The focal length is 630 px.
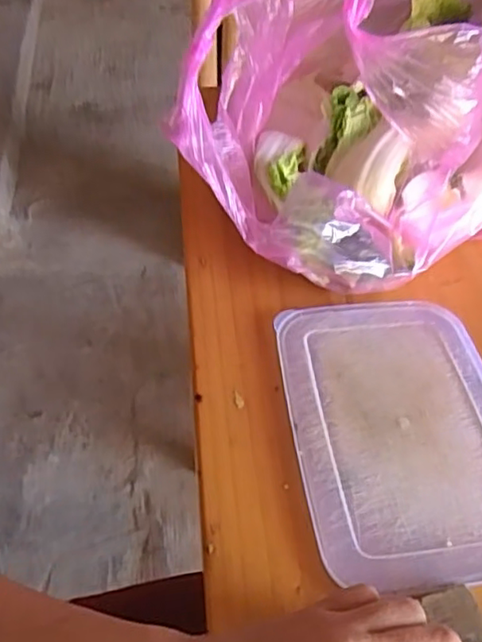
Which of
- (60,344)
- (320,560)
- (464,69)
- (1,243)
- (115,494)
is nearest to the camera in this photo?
(320,560)

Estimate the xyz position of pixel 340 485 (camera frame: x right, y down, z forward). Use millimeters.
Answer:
(57, 92, 358)

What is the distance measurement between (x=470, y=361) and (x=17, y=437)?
1012 mm

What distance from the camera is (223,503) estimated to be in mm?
358

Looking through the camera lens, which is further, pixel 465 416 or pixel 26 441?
pixel 26 441

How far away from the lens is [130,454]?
1217 millimetres

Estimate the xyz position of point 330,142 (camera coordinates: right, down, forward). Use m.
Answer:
(0.072, -0.143, 0.487)

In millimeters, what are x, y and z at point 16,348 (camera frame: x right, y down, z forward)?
(-479, 55, 1394)

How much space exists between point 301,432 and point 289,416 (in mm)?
17

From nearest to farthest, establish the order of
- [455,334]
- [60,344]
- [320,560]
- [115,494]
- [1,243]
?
[320,560] → [455,334] → [115,494] → [60,344] → [1,243]

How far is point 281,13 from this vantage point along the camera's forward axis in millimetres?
477

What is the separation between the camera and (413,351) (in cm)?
42.1

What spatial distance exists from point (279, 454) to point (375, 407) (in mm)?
68

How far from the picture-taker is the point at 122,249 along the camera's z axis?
5.156ft

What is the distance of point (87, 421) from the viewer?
1273 mm

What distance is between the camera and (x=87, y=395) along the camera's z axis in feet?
4.313

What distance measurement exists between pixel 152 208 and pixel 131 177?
0.521 ft

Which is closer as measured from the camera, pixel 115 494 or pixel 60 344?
pixel 115 494

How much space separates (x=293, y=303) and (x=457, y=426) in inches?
5.55

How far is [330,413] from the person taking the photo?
0.390 meters

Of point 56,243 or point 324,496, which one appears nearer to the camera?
point 324,496

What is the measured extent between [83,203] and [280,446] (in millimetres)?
1485

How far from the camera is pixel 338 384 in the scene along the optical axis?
15.93 inches
